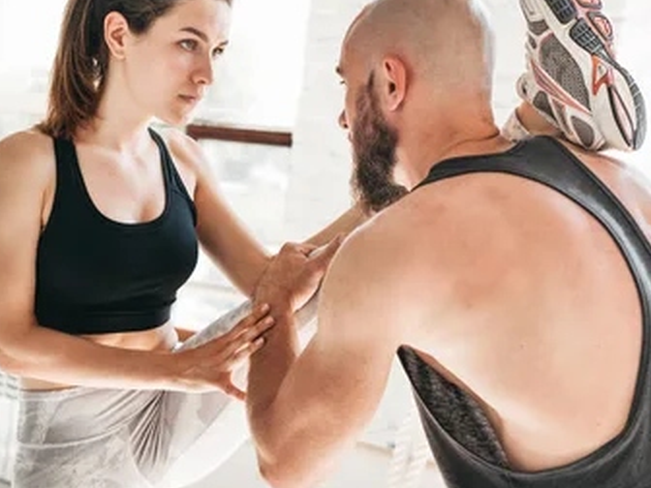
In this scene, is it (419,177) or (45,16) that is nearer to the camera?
(419,177)

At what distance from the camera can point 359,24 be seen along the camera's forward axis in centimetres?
145

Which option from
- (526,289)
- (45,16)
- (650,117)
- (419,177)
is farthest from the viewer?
(45,16)

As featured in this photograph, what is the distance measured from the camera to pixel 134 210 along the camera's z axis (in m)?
1.95

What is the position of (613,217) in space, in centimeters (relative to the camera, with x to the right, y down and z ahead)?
(31, -3, 125)

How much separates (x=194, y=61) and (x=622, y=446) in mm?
992

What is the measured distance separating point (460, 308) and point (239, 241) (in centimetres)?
99

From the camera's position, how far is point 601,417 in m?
1.18

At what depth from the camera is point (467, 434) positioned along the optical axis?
1.27m

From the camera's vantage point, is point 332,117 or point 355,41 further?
point 332,117

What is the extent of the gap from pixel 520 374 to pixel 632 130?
12.9 inches

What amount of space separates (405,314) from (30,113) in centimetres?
388

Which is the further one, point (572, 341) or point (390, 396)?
point (390, 396)

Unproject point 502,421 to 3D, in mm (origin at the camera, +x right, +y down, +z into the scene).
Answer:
(189, 189, 1255)

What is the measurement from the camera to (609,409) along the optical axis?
3.88 feet

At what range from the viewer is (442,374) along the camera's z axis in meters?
1.30

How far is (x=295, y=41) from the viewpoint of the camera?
3952 mm

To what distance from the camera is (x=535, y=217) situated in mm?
1195

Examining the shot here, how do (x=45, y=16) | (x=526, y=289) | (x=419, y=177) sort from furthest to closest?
(x=45, y=16) > (x=419, y=177) > (x=526, y=289)

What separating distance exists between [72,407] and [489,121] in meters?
0.88

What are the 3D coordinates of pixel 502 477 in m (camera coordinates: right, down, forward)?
(0.19, 0.25, 1.25)

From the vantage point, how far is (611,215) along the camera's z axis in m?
1.25

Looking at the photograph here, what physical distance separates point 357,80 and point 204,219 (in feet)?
2.61
